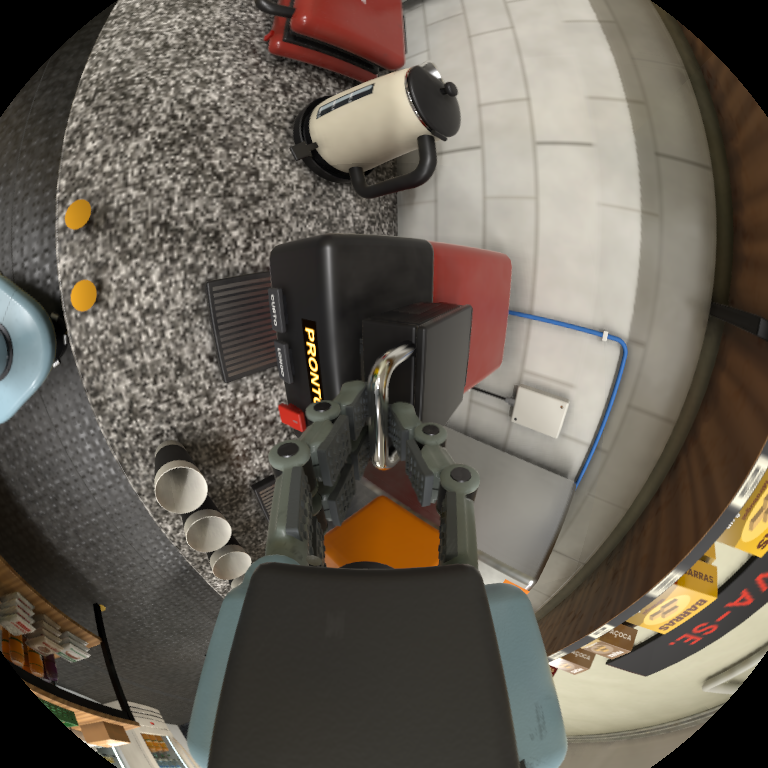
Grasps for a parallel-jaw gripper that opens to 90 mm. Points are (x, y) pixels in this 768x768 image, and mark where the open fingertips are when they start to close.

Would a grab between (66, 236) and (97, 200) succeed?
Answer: Yes

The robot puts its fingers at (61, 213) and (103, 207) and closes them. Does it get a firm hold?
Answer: Yes

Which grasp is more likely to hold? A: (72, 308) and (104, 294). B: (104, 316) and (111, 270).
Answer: A

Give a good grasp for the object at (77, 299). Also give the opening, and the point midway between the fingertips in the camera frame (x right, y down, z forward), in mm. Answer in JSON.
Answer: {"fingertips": [[86, 318], [88, 271]], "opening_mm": 57, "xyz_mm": [-359, -107, 191]}

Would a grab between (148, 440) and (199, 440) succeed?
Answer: No

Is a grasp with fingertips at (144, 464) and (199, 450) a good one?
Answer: Yes

